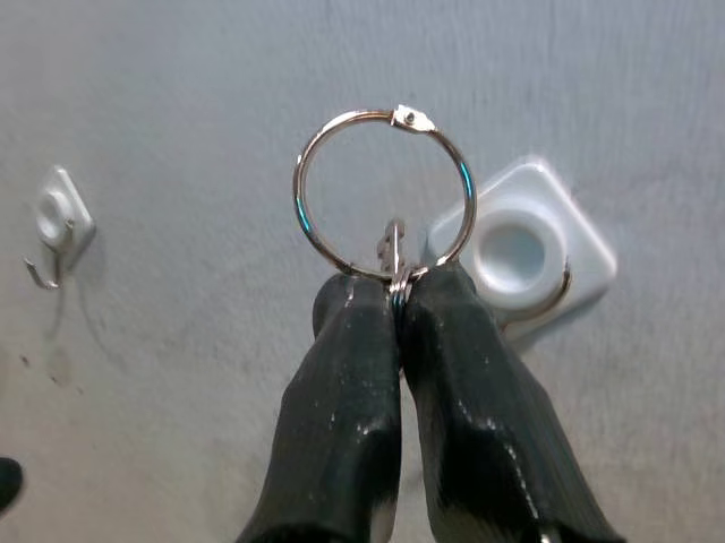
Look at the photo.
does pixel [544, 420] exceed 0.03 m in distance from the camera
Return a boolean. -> true
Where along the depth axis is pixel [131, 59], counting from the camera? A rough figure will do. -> 20 cm
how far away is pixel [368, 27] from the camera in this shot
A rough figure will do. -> 14 cm
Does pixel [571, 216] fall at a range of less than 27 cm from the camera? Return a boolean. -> true
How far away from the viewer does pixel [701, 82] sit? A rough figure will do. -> 10 cm
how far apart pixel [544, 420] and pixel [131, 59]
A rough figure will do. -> 21 cm
